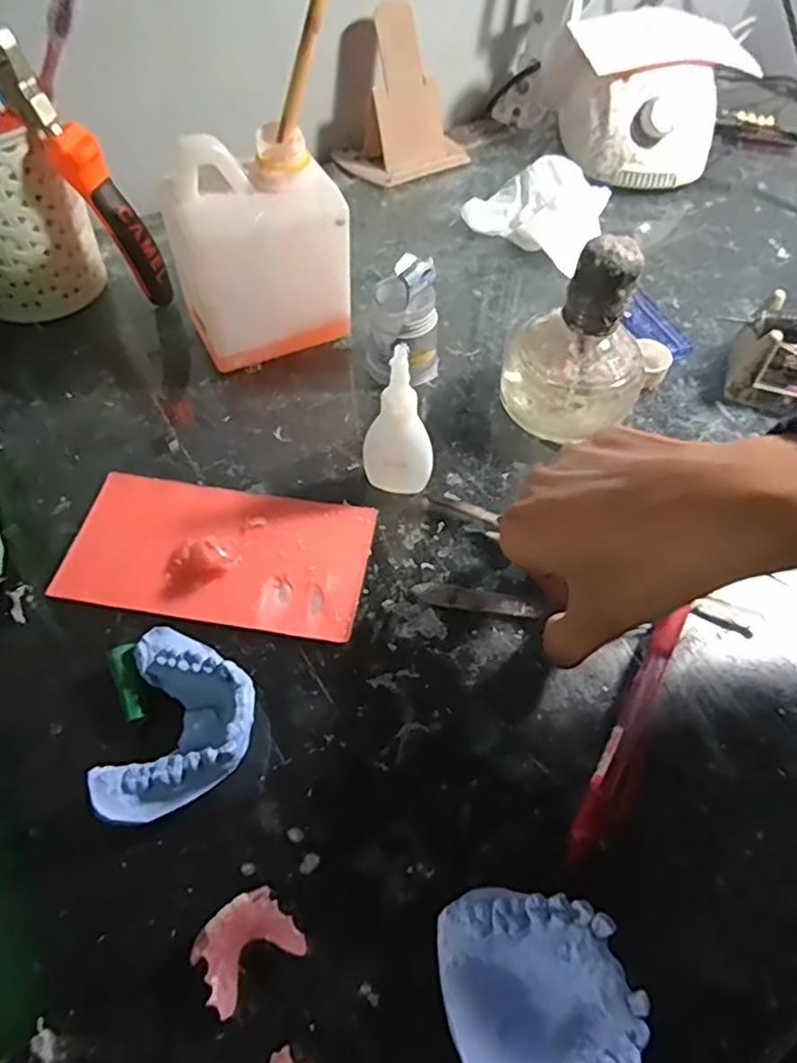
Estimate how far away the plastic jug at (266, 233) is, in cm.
36.1
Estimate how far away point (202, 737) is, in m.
0.240
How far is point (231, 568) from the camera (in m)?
0.311
